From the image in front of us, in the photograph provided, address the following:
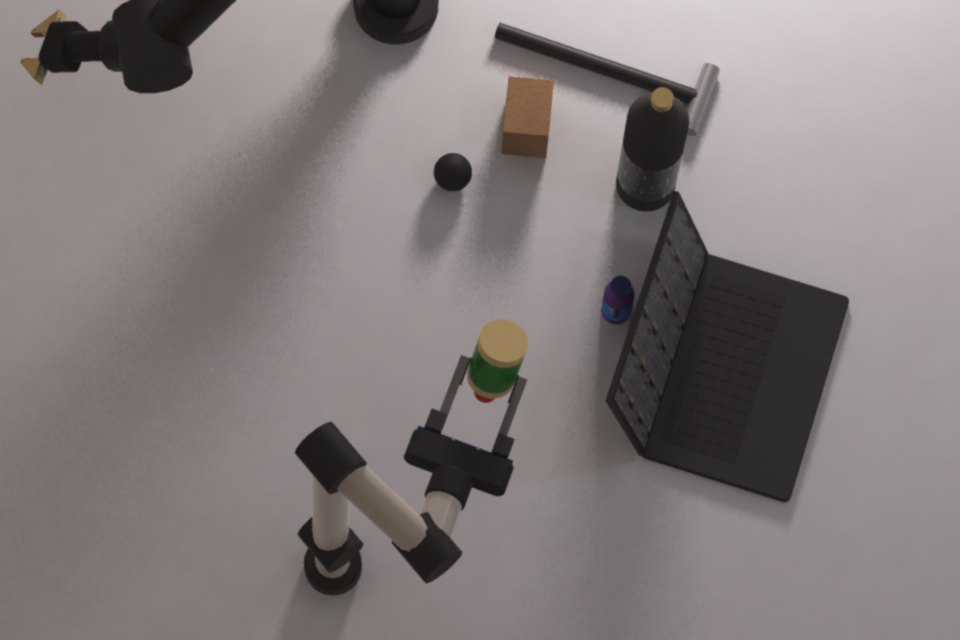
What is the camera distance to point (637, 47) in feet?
14.375

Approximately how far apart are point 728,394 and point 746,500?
0.512ft

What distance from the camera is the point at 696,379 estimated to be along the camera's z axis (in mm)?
4192

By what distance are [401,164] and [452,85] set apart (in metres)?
0.148

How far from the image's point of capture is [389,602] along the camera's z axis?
408.4 cm

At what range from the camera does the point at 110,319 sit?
4.217 m

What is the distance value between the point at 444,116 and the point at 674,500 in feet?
2.215

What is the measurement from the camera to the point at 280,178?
4297 mm

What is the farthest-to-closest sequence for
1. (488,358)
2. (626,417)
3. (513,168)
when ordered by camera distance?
(513,168) → (626,417) → (488,358)

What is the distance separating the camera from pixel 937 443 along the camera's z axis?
13.718 ft

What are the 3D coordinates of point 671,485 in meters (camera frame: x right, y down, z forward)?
(0.272, 0.235, 4.151)

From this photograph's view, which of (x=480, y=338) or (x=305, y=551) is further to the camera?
(x=305, y=551)

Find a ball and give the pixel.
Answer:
(452,172)

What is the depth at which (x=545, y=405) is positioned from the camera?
13.738 feet

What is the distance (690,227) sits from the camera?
4.161m

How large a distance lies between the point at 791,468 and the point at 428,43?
843 millimetres

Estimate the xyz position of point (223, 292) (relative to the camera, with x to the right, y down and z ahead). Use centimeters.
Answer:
(-37.1, -4.0, 423.5)
